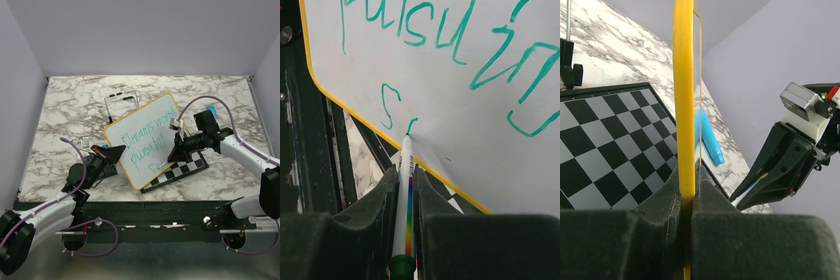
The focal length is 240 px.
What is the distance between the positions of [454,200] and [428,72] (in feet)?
0.41

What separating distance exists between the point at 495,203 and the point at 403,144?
0.291ft

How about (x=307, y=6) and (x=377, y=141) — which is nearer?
(x=307, y=6)

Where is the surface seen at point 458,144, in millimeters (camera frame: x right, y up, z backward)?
(29, -3, -184)

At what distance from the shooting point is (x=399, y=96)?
0.643 ft

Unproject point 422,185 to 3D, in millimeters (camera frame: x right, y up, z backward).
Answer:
(1, -21, -111)

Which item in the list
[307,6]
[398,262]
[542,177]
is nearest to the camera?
[398,262]

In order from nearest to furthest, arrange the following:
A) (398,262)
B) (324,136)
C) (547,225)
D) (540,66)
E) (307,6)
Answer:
(547,225) < (398,262) < (540,66) < (307,6) < (324,136)

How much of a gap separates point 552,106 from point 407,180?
8.9cm

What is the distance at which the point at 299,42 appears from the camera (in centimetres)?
37.8

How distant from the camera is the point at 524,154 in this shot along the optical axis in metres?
0.15

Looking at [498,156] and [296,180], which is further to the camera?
[296,180]

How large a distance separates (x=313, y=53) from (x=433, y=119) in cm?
14.6

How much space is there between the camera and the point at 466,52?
0.468 feet

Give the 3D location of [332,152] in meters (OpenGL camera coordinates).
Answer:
(-0.122, -0.018, -0.329)

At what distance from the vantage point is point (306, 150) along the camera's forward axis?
0.34m

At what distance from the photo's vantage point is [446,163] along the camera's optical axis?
20.3 centimetres

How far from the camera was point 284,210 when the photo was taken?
344 millimetres

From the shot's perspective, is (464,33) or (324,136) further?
(324,136)

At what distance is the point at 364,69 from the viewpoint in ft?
0.67

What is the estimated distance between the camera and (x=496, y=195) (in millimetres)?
187

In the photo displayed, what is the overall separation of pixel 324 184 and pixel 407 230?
265 millimetres

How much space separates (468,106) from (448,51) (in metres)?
0.04
